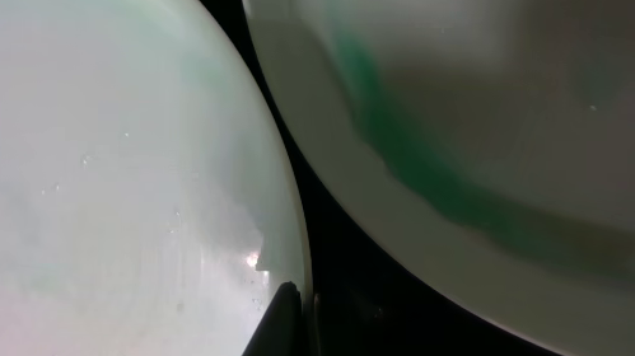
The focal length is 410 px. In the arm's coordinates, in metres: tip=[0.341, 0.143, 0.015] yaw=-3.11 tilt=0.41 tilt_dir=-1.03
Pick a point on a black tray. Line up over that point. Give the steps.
Black tray: pixel (405, 332)
Going straight down, the gripper lands at: (309, 292)
Error right in the picture ≈ 0.026 m
Error up in the picture ≈ -0.009 m
Picture right, in the arm's axes = (cos(yaw), sin(yaw)) = (cos(-3.11), sin(-3.11)) = (-1.000, -0.032)
Picture up, in the arm's axes = (-sin(yaw), cos(yaw)) = (0.032, -1.000)
Move = error right * picture right + error up * picture up = 0.026 * (-1.000, -0.032) + (-0.009) * (0.032, -1.000) = (-0.026, 0.008) m
Target = tip + move = (0.341, 0.143) + (-0.026, 0.008) = (0.315, 0.151) m
Length of the move = sqrt((-0.026)^2 + 0.008^2) = 0.027 m
Lined up before the move (within 0.02 m)? 0.027 >= 0.02, so no
